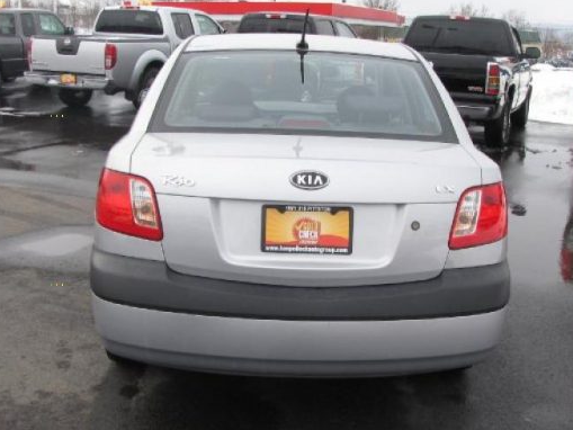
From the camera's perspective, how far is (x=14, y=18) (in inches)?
654

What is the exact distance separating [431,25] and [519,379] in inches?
361

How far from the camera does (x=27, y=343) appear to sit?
422cm

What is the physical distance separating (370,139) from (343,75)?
2.17ft

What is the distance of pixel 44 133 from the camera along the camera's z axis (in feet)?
38.9

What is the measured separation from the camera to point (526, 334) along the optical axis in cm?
462

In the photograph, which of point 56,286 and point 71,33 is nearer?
point 56,286

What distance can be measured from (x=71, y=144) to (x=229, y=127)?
25.3 feet

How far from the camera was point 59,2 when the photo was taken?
70.1 m

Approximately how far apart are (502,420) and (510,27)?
9.94 metres

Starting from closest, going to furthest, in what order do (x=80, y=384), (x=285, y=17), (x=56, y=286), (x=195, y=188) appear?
(x=195, y=188) → (x=80, y=384) → (x=56, y=286) → (x=285, y=17)

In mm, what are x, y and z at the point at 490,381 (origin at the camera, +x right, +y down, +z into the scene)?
(1036, 845, 4009)

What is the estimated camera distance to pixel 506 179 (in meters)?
9.41

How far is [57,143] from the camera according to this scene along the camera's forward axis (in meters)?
10.9

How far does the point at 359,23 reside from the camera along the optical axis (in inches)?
1838

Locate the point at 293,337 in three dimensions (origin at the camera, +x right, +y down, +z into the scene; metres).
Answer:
(0.03, 0.47, 3.02)

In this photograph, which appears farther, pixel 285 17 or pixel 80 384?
pixel 285 17

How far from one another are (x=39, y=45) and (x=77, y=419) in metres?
11.4

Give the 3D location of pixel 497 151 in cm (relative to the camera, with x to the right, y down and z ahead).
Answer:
(300, -91, 1131)

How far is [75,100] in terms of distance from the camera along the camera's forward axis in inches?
611

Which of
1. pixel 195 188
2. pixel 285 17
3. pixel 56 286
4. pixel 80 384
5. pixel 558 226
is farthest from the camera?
pixel 285 17

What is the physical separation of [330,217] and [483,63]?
26.1 ft
